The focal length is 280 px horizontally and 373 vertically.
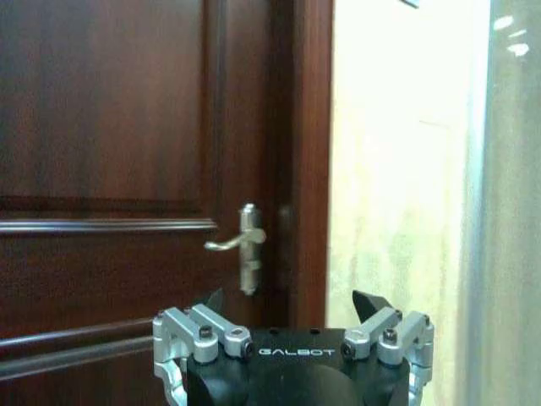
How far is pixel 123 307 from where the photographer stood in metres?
0.50

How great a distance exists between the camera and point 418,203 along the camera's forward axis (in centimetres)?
68.0

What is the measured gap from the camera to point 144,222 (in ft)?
1.69

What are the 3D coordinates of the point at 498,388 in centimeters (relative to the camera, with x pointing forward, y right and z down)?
(70.8, 57.5, 35.9)

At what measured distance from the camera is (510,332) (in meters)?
0.69

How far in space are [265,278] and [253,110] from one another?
0.899ft

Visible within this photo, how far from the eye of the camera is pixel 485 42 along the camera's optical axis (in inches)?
30.21

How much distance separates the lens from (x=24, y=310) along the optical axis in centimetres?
44.2

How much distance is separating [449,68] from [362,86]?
302 mm

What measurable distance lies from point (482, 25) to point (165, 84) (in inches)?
33.56

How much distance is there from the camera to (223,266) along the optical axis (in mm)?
573

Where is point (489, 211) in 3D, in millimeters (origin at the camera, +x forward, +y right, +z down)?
(736, 576, 19)

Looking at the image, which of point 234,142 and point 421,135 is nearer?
point 234,142

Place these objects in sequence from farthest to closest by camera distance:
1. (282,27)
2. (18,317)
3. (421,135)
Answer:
(421,135) → (282,27) → (18,317)

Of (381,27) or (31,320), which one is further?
(381,27)

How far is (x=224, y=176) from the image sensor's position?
574mm

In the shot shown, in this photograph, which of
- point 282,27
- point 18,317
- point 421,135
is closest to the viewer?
point 18,317

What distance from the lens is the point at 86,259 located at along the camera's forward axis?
18.73 inches

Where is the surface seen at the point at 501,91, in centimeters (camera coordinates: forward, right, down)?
(74.6, 61.3, -22.3)

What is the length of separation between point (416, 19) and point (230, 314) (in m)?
0.68

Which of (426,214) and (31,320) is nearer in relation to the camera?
(31,320)

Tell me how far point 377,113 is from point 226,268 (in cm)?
42.2

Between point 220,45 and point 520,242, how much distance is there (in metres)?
0.80
